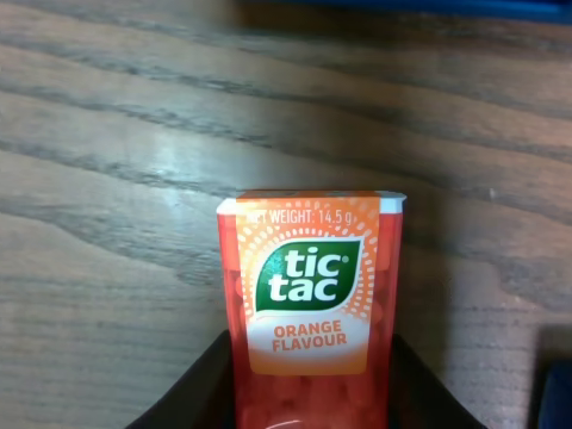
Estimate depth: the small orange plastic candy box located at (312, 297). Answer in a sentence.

The camera sees the small orange plastic candy box located at (312, 297) at a depth of 75 millimetres.

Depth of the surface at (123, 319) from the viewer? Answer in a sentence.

Seen from the camera, the surface at (123, 319) lies at a depth of 100 millimetres.

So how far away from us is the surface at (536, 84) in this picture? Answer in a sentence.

By my estimate, the surface at (536, 84) is 88 millimetres from the camera.

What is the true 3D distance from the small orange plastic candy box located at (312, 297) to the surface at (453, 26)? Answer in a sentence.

As the crow flies, the small orange plastic candy box located at (312, 297) to the surface at (453, 26) is 70 millimetres.

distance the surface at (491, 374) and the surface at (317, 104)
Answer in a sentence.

The estimated distance from the surface at (317, 104) to the surface at (491, 374) is 83 millimetres.

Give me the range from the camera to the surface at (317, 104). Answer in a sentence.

By my estimate, the surface at (317, 104) is 91 millimetres from the camera.

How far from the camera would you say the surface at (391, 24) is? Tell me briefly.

The surface at (391, 24) sits 88 millimetres from the camera.

